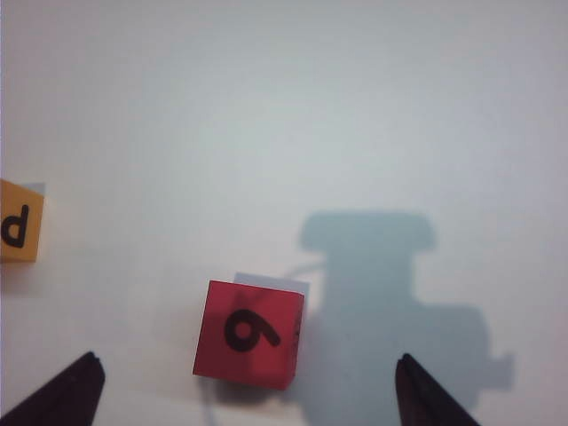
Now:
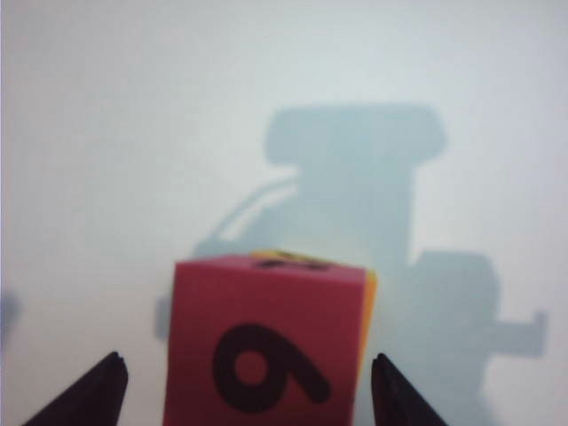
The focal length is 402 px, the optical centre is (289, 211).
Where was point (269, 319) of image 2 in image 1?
moved
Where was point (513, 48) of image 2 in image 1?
[119, 67]
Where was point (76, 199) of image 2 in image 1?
out of view
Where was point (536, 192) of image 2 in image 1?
[135, 139]
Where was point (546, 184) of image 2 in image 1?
[139, 134]
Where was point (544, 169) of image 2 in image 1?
[138, 127]
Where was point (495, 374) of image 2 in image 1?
[119, 245]
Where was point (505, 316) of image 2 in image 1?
[122, 210]
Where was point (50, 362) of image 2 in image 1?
out of view
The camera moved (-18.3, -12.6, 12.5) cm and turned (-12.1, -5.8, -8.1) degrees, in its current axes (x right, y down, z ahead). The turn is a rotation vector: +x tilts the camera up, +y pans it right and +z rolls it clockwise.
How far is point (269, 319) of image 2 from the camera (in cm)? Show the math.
In image 1: it moved, so can't triangulate
Depth ~ 9.6 cm
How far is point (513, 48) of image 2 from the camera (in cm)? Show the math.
In image 1: (119, 67)
Lens distortion: small
Without the rotation = (119, 67) rotated by (12.1, 5.8, 8.1) degrees = (179, -53)
Shift in x = 179 - 513 = -334 px
Pixels from centre = 179 - 289 = -110 px
Depth = (focal length * move right - pixels from centre * move ahead) / shift = (402 * (-18.3) - (-110) * 12.5) / (-334) = (-7356.6 - (-1375)) / (-334) = -5981.6 / (-334) = 17.9 cm
